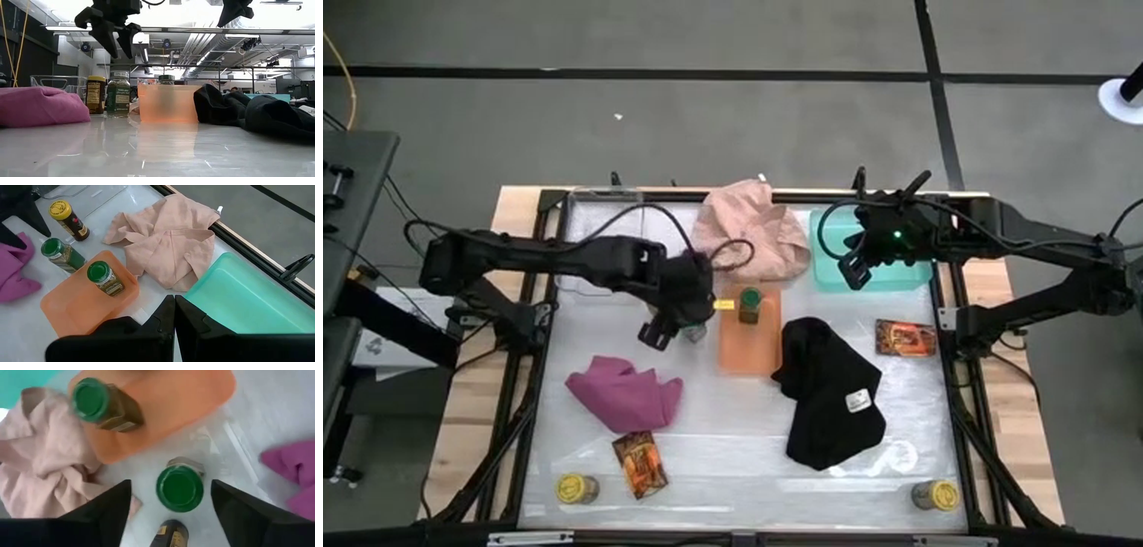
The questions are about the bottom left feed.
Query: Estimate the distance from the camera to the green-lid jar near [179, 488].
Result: About 142 millimetres.
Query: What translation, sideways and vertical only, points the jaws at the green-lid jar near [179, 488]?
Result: 9 millimetres to the right and 17 millimetres down.
